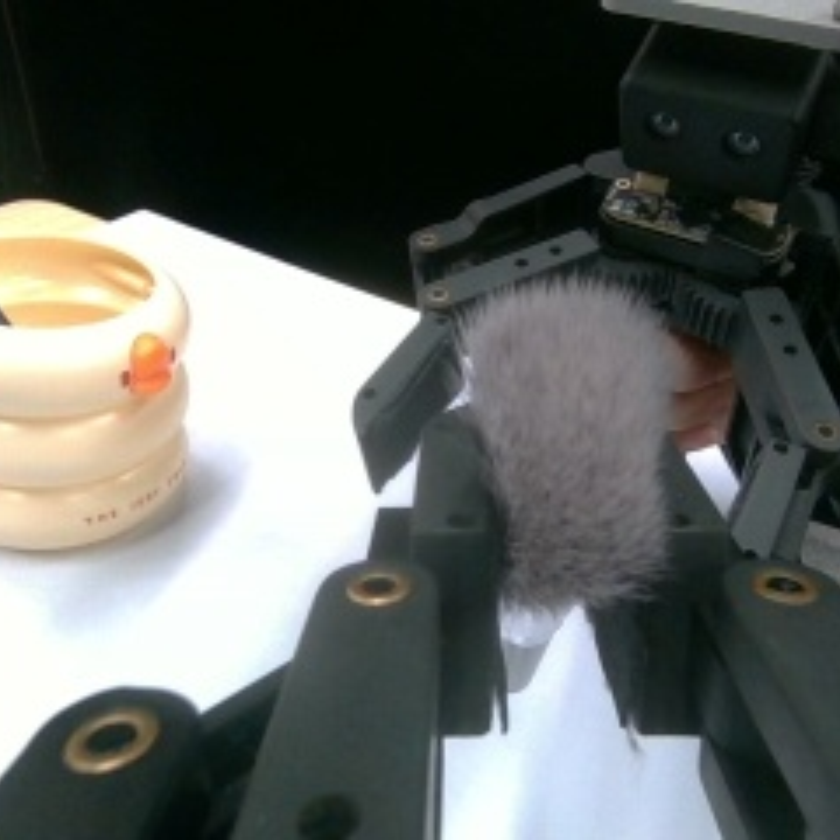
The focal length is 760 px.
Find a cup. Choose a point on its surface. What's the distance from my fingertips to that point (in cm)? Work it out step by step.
Where the fingertips would meet: at (530, 470), depth: about 11.4 cm
Cup: at (47, 397), depth: about 25.3 cm
Ahead = object depth - fingertip depth = 25.3 - 11.4 = 13.9 cm
Right of the fingertips: about -15.0 cm
Down from the fingertips: about -1.5 cm
Distance = sqrt(ahead^2 + right^2 + down^2) = sqrt(13.9^2 + (-15.0)^2 + (-1.5)^2) = 20.5 cm
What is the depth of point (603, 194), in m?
0.21
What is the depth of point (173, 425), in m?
0.30
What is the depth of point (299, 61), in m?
1.00
